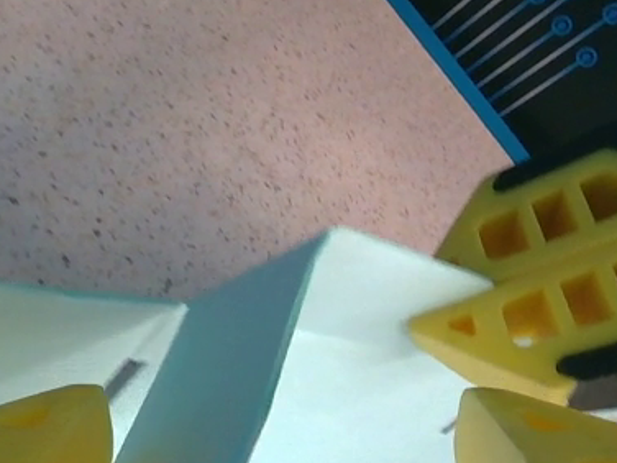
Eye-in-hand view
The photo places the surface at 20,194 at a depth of 25.4 cm.
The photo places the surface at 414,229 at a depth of 43.4 cm.
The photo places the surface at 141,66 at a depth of 33.3 cm.
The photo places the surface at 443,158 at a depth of 50.9 cm.
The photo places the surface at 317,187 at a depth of 38.5 cm.
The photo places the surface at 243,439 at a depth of 8.6 cm.
